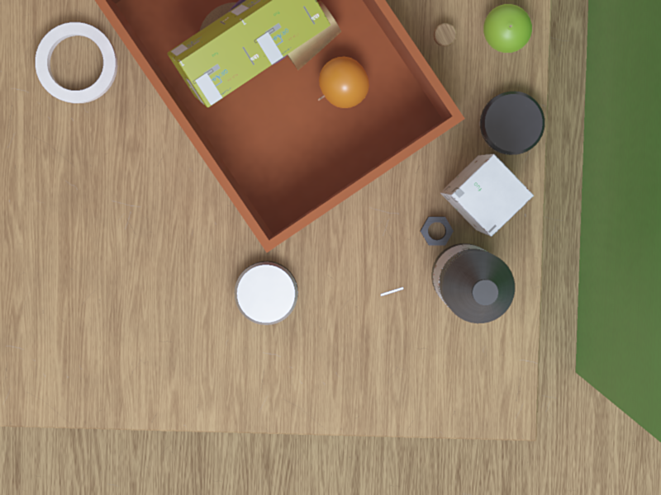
**Question:** How far does the camera sit from the can at (x=512, y=123)?
**Answer:** 2.19 m

**Question:** How far does the camera sit from the box at (x=487, y=194)?
**Answer:** 2.02 m

**Question:** How far does the camera sit from the spot at pixel (x=594, y=209)?
**Answer:** 2.96 m

**Question:** How far does the camera sit from the bottle at (x=473, y=283)?
**Answer:** 1.95 m

**Question:** How far does the camera sit from the spot at pixel (x=430, y=238)?
**Answer:** 2.22 m

**Question:** How far does the camera sit from the spot at pixel (x=435, y=272)?
**Answer:** 2.17 m

